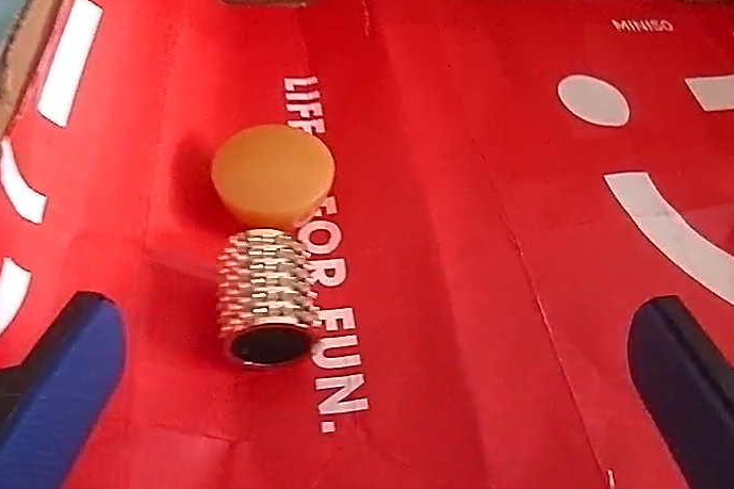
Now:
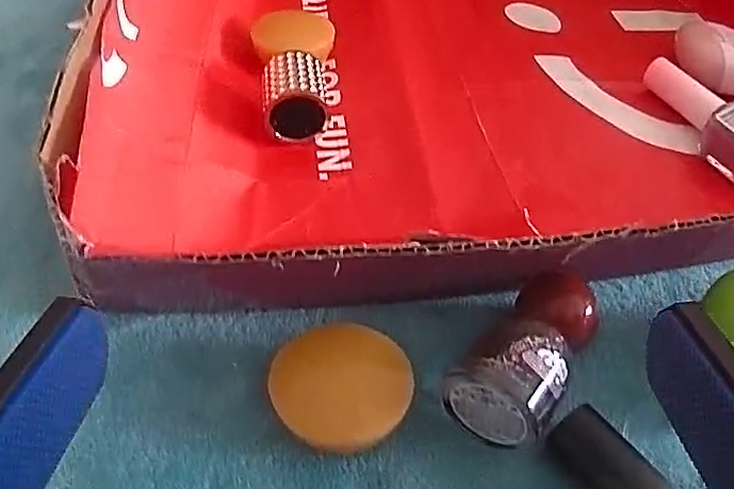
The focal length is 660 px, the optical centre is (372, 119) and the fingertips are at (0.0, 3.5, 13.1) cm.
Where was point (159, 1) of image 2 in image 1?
[77, 134]
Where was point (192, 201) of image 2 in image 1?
out of view
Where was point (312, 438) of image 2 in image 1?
out of view
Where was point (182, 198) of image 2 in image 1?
out of view
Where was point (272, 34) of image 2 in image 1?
[241, 172]
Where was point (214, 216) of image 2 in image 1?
out of view
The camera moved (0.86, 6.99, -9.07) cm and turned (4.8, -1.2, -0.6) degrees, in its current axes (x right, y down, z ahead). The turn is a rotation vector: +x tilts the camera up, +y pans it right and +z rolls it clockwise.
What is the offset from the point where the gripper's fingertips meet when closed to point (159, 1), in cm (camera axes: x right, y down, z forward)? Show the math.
Same point in image 1: (77, 134)
Lens distortion: large, but it has little effect on this depth
Corrected for the turn = (77, 134) rotated by (-4.8, 1.2, 0.6) degrees = (92, 186)
Disparity in y = 186 − 1 = 185 px
Pixels from centre = 186 − 119 = 67 px
Depth = (focal length × move down − pixels from centre × move ahead) ÷ disparity = (660 × 6.99 − 67 × (-9.07)) ÷ 185 = (4613.4 − (-607.69)) ÷ 185 = 5221.09 ÷ 185 = 28.2 cm
Right of the camera ≈ -9.6 cm
Down from the camera ≈ -5.3 cm
From the fingertips = (right, down, depth) − fingertips = (-9.6, -5.3, 28.2) − (0.0, 3.5, 13.1) = (-9.6, -8.8, 15.1) cm
Between the fingers? no
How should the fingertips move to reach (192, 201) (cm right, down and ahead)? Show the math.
Same point in image 1: out of view, so can't triangulate
Estimated depth ≈ 20.7 cm
Right of the camera ≈ -5.8 cm
Down from the camera ≈ 2.7 cm
From the fingertips = (right, down, depth) − fingertips = (-5.8, 2.7, 20.7) − (0.0, 3.5, 13.1) = (-5.8, -0.8, 7.6) cm
Between the fingers? no
